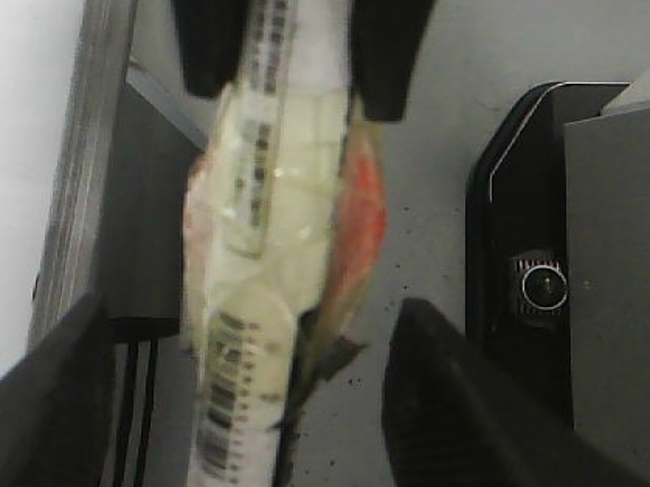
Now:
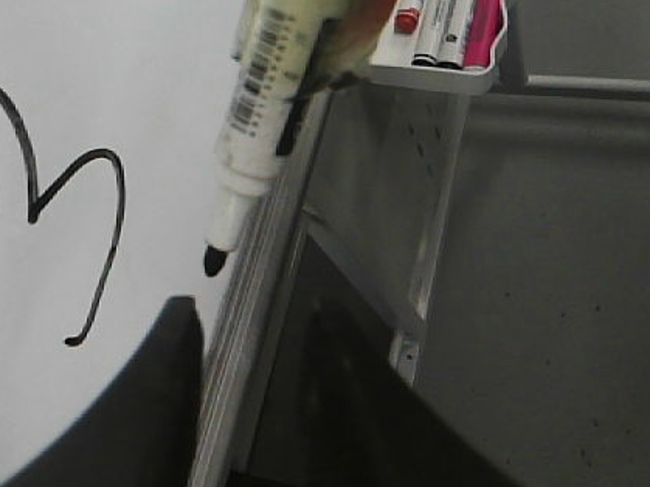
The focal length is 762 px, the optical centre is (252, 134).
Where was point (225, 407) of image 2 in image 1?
[74, 280]
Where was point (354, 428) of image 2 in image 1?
on the gripper
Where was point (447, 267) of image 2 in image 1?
hidden
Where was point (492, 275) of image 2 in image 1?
hidden
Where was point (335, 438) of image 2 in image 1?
on the gripper
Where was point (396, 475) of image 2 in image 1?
on the gripper
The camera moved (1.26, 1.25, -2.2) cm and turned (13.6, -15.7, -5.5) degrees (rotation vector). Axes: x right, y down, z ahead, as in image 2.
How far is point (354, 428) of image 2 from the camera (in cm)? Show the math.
Same point in image 1: it moves with the camera, so can't triangulate
Depth by eye ≈ 7.9 cm
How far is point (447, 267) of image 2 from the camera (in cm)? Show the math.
Same point in image 1: hidden, so can't triangulate
Depth by eye ≈ 111.0 cm
